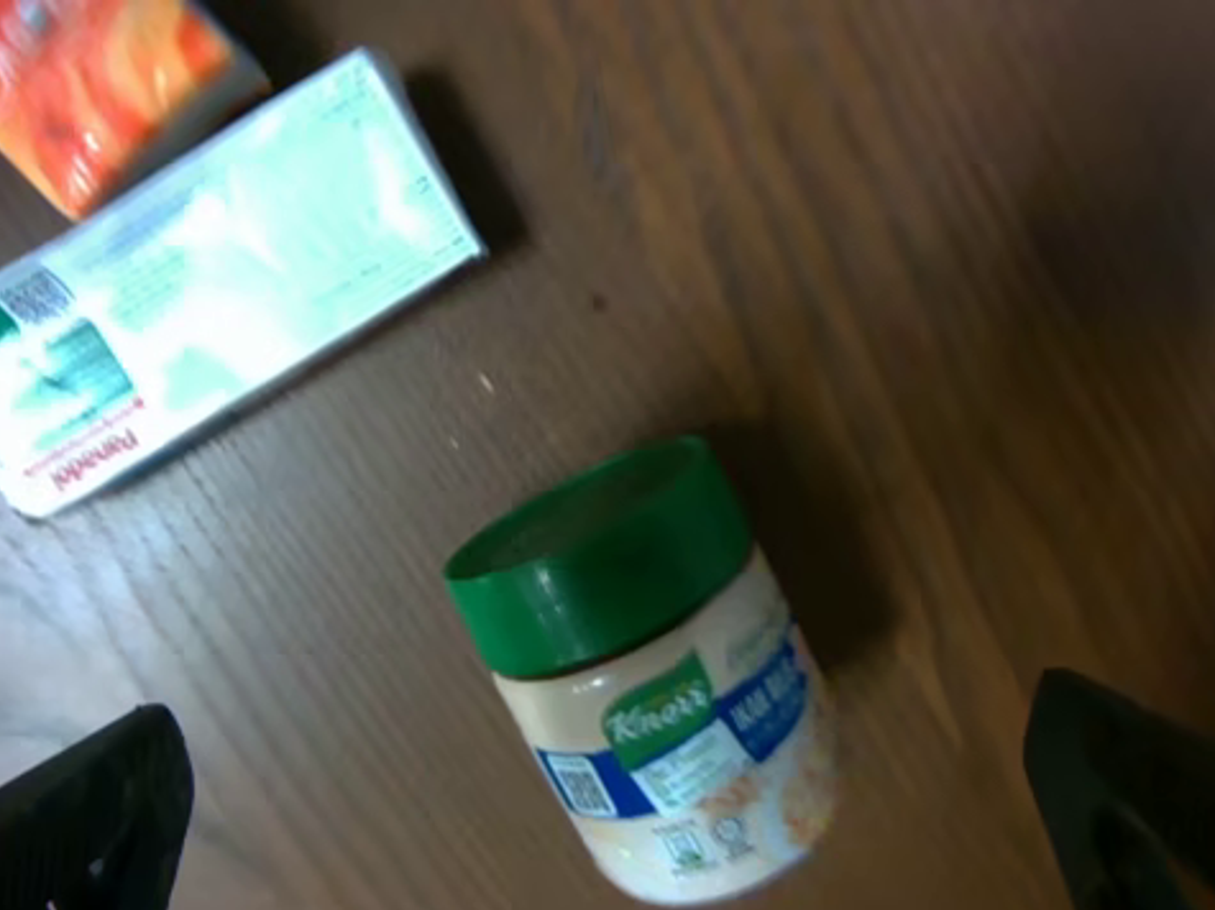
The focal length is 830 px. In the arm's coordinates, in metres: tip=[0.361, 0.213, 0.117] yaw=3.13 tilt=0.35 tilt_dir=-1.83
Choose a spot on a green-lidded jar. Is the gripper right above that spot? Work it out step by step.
Green-lidded jar: pixel (645, 676)
Spot straight below the gripper: (557, 617)
Error right in the image ≈ 0.016 m
Error up in the image ≈ -0.011 m
Image right, in the arm's axes = (cos(yaw), sin(yaw)) = (cos(3.13), sin(3.13)) = (-1.000, 0.012)
Image up, in the arm's axes = (-sin(yaw), cos(yaw)) = (-0.012, -1.000)
Move = error right * image right + error up * image up = 0.016 * (-1.000, 0.012) + (-0.011) * (-0.012, -1.000) = (-0.016, 0.011) m
New position = tip + move = (0.361, 0.213) + (-0.016, 0.011) = (0.345, 0.224) m
Length of the move = sqrt((-0.016)^2 + 0.011^2) = 0.019 m
Lined up (within 0.02 m)? 0.019 < 0.02, so yes
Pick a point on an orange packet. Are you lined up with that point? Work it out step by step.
Orange packet: pixel (85, 80)
Spot straight below the gripper: (557, 617)
Error right in the image ≈ -0.097 m
Error up in the image ≈ 0.105 m
Image right, in the arm's axes = (cos(yaw), sin(yaw)) = (cos(3.13), sin(3.13)) = (-1.000, 0.012)
Image up, in the arm's axes = (-sin(yaw), cos(yaw)) = (-0.012, -1.000)
Move = error right * image right + error up * image up = -0.097 * (-1.000, 0.012) + 0.105 * (-0.012, -1.000) = (0.096, -0.106) m
New position = tip + move = (0.361, 0.213) + (0.096, -0.106) = (0.457, 0.107) m
Length of the move = sqrt(0.096^2 + (-0.106)^2) = 0.143 m
Lined up (within 0.02 m)? 0.143 >= 0.02, so no
